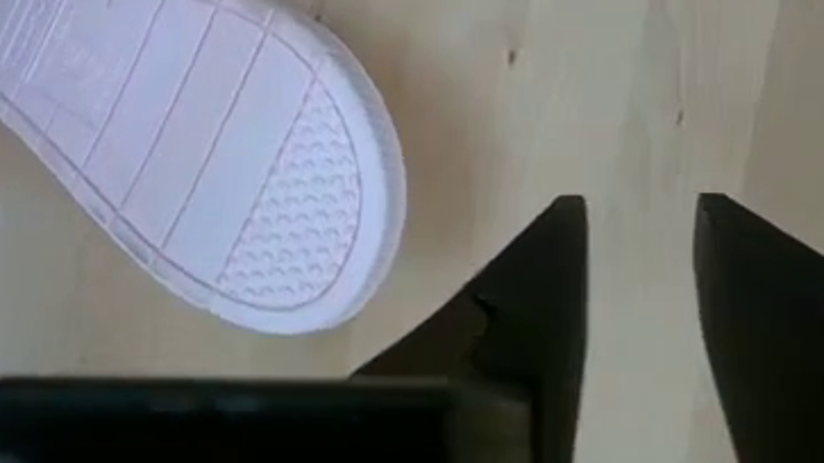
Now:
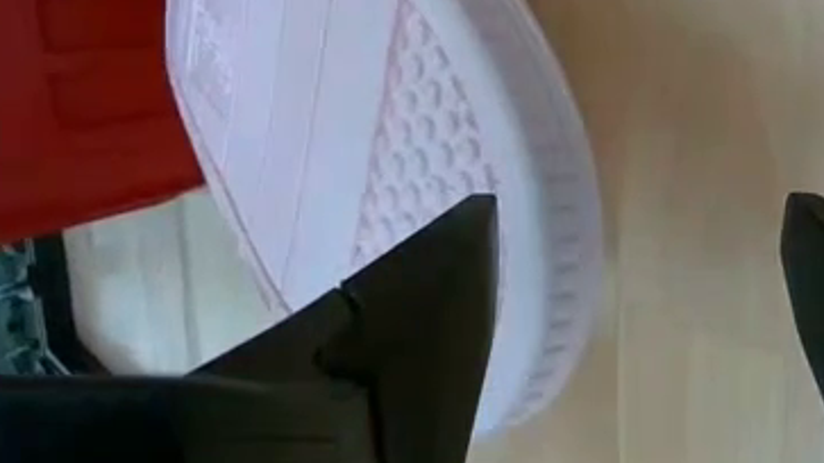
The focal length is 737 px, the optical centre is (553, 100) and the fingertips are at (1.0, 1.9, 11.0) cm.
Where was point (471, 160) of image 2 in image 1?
[349, 198]
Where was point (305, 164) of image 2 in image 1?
[198, 180]
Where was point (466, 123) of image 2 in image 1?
[346, 171]
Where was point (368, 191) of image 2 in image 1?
[258, 204]
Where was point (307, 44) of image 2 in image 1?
[219, 94]
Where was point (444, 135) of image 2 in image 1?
[332, 179]
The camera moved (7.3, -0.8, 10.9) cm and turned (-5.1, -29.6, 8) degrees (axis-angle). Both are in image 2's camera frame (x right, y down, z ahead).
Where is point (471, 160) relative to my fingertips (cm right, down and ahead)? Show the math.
Match in image 1: (349, 198)
Lens distortion: small
Without the rotation = (349, 198) rotated by (5.1, 29.6, -8) degrees = (749, 131)
Shift in x = 749 - 471 = 278 px
Pixels from centre = 749 - 553 = 196 px
Depth = (focal length * move right - pixels from centre * move ahead) / shift = (737 * 7.3 - 196 * 10.9) / 278 = (5380.1 - 2136.4) / 278 = 3243.7 / 278 = 11.7 cm
Right of the camera = (x - centre x) * depth / focal length = (471 - 553) * 11.7 / 737 = -1.3 cm
Down from the camera = (y - centre y) * depth / focal length = (160 - 100) * 11.7 / 737 = 1.0 cm
Offset = (right, down, depth) - fingertips = (-1.3, 1.0, 11.7) - (1.0, 1.9, 11.0) = (-2.3, -0.9, 0.7) cm
Between the fingers? maybe
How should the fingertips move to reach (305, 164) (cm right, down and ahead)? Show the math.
Match in image 1: (198, 180)
Lens distortion: small
Without the rotation = (198, 180) rotated by (5.1, 29.6, -8) degrees = (611, 127)
Shift in x = 611 - 305 = 306 px
Pixels from centre = 611 - 553 = 58 px
Depth = (focal length * move right - pixels from centre * move ahead) / shift = (737 * 7.3 - 58 * 10.9) / 306 = (5380.1 - 632.2) / 306 = 4747.9 / 306 = 15.5 cm
Right of the camera = (x - centre x) * depth / focal length = (305 - 553) * 15.5 / 737 = -5.2 cm
Down from the camera = (y - centre y) * depth / focal length = (164 - 100) * 15.5 / 737 = 1.3 cm
Offset = (right, down, depth) - fingertips = (-5.2, 1.3, 15.5) - (1.0, 1.9, 11.0) = (-6.2, -0.6, 4.5) cm
Between the fingers? no
